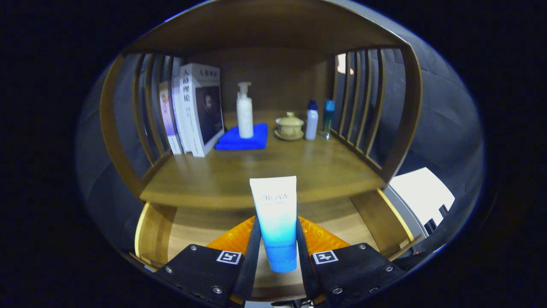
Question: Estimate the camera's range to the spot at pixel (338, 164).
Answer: ~303 mm

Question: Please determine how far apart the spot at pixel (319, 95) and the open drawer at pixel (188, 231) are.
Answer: ~616 mm

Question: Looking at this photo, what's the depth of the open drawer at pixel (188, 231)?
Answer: ~241 mm

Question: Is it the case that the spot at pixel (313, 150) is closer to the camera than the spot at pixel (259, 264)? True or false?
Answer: false

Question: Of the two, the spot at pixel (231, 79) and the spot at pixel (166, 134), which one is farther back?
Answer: the spot at pixel (231, 79)

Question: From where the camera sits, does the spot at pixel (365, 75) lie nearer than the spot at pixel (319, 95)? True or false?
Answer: true

